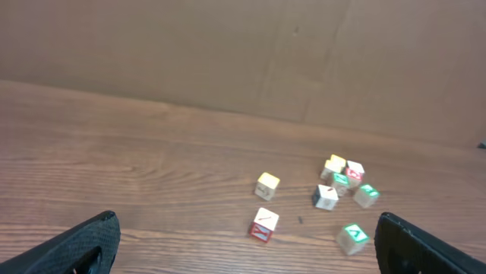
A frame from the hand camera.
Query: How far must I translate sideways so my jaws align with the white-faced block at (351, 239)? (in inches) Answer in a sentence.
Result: The lateral offset of the white-faced block at (351, 239) from the gripper fingertips is 6.2 in right.
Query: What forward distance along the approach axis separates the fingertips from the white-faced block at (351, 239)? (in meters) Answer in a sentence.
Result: The approach-axis offset between the TCP and the white-faced block at (351, 239) is 0.184 m.
